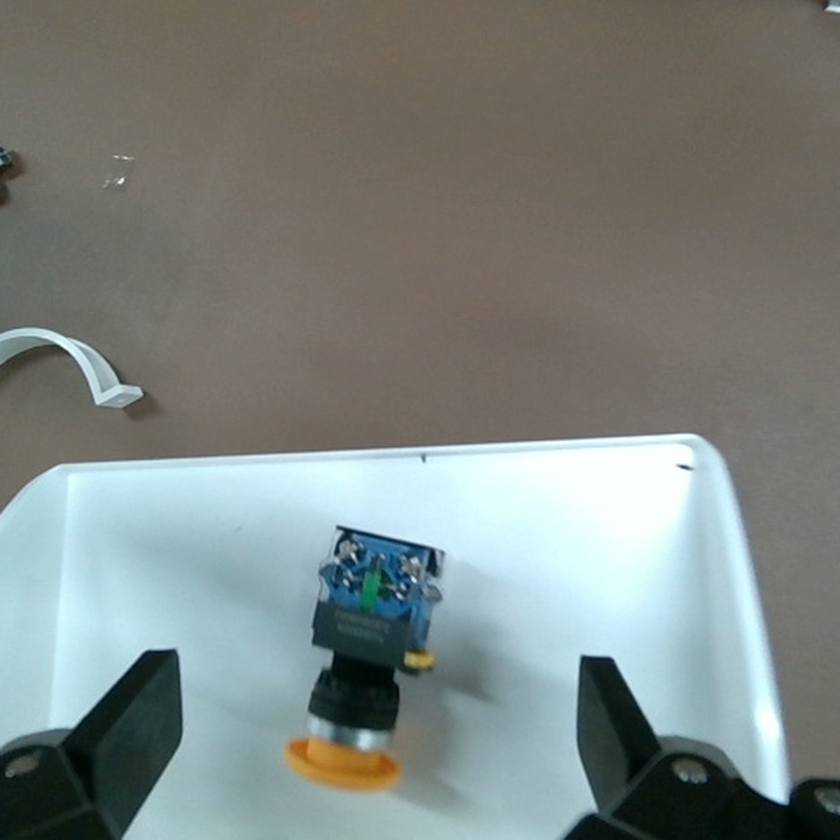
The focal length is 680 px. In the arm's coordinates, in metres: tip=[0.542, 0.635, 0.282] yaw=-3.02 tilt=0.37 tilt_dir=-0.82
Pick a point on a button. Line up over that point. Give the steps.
Button: at (373, 611)
Where the gripper would land: (447, 630)
Offset right in the image ≈ -0.018 m
Offset up in the image ≈ 0.009 m
Image right, in the arm's axes = (cos(yaw), sin(yaw)) = (cos(-3.02), sin(-3.02)) = (-0.993, -0.121)
Image up, in the arm's axes = (-sin(yaw), cos(yaw)) = (0.121, -0.993)
Move = offset right × image right + offset up × image up = -0.018 × (-0.993, -0.121) + 0.009 × (0.121, -0.993) = (0.019, -0.007) m
New position = tip + move = (0.542, 0.635) + (0.019, -0.007) = (0.561, 0.628) m
Distance to move = √(0.019² + (-0.007)²) = 0.02025 m
Lined up before moving (within 0.02 m)? 0.02025 ≥ 0.02, so no
